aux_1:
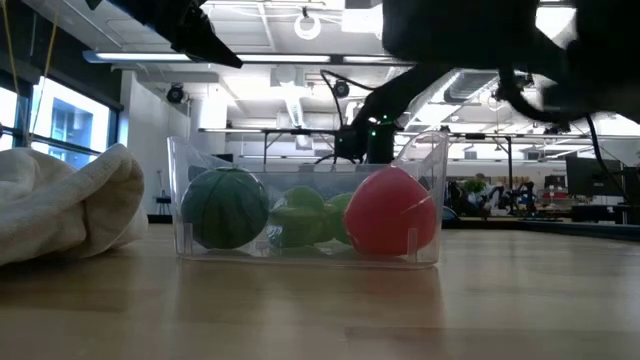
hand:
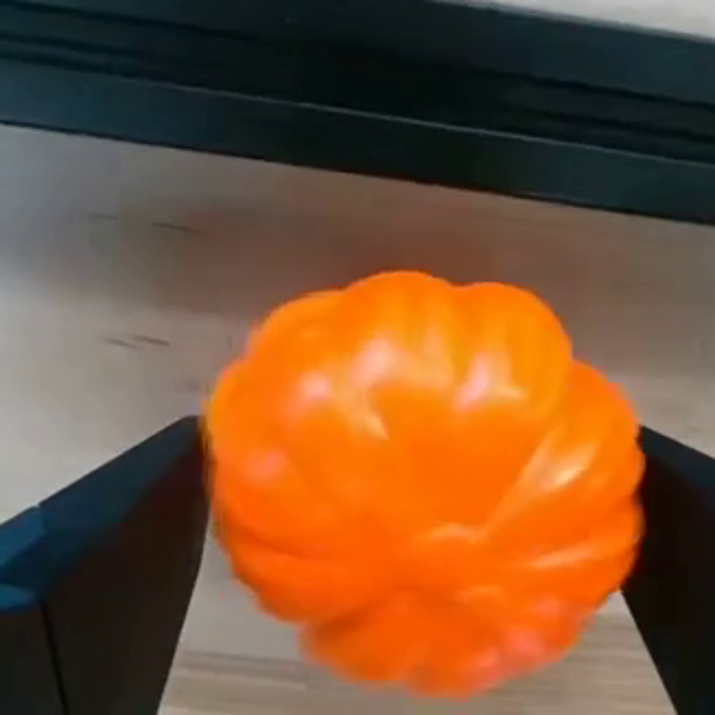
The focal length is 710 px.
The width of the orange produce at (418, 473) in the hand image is 46 mm.
